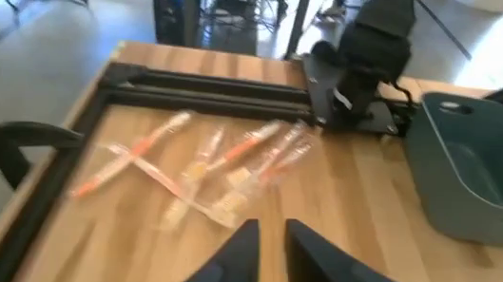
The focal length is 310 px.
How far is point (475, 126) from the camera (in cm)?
44.5
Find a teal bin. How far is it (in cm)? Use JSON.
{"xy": [473, 213], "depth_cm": 32.1}
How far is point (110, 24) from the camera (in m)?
2.439
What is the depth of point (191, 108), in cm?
45.6
